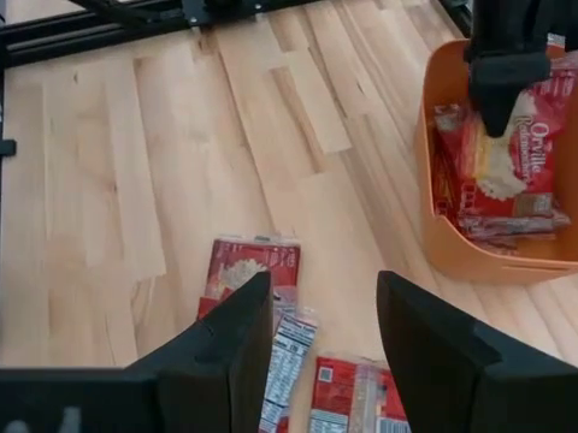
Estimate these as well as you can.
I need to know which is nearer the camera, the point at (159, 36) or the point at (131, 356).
That's the point at (131, 356).
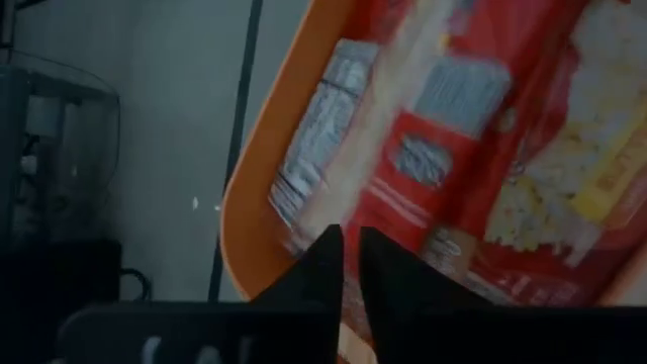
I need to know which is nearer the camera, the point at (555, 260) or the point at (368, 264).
That's the point at (368, 264).
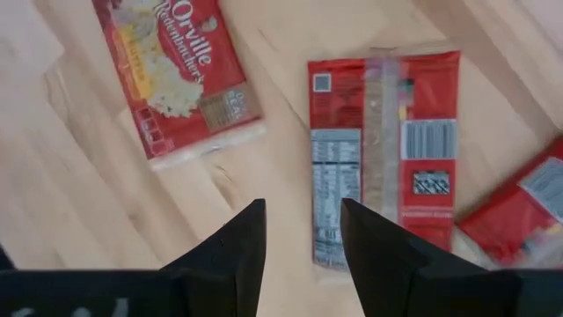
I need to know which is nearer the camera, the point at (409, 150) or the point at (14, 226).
That's the point at (409, 150).
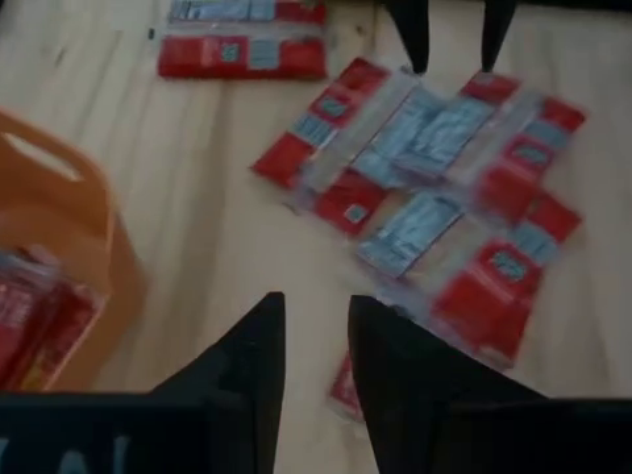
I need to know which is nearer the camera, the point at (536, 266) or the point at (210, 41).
That's the point at (536, 266).
